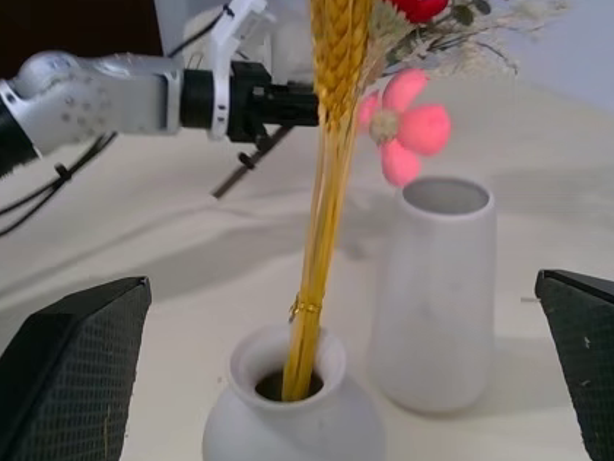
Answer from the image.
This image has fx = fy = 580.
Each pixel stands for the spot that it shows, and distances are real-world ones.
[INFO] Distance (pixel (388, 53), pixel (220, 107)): 24.0 cm.
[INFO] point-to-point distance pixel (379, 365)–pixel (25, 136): 28.0 cm.
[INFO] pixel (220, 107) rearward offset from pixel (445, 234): 13.4 cm.
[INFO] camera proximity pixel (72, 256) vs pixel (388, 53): Pixel (388, 53).
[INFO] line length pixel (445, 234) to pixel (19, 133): 28.7 cm.
